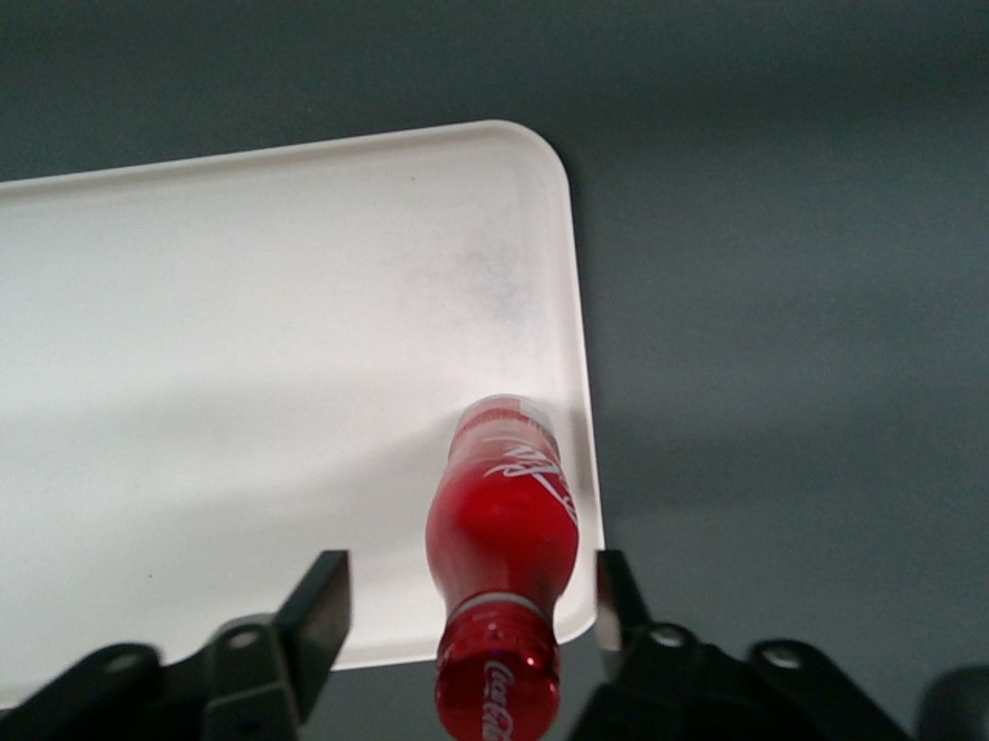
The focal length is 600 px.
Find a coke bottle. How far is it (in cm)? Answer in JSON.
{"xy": [506, 573], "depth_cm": 15.7}
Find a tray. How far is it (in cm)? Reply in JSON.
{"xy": [280, 355], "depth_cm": 29.3}
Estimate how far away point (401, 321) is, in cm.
29.1
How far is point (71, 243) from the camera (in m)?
0.282
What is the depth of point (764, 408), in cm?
30.4
